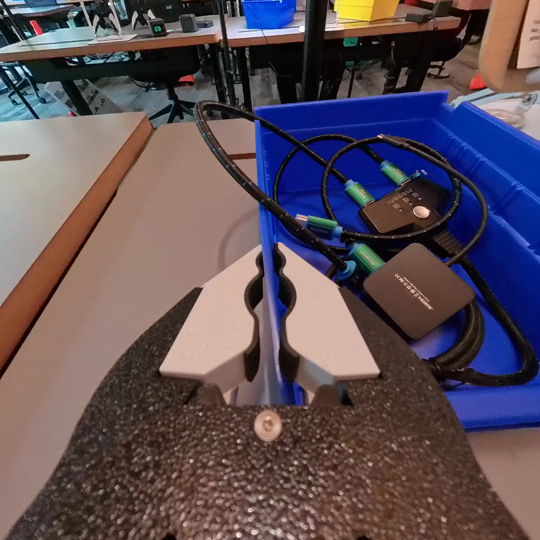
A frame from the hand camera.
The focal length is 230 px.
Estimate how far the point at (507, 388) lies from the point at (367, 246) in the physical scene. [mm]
122
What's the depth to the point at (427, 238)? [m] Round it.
0.20
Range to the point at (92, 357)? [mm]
193
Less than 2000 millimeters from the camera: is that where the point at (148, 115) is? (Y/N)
N.
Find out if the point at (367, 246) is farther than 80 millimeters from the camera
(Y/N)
Y.
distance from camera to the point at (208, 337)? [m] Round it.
0.07
